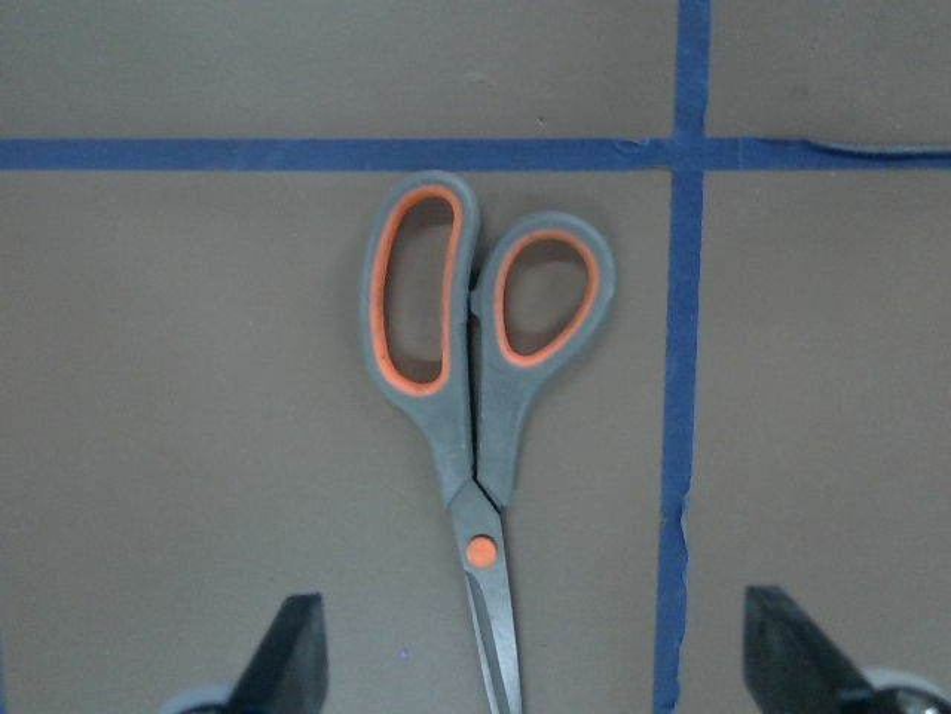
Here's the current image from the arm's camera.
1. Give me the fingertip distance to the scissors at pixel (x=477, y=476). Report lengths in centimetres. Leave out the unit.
6.7
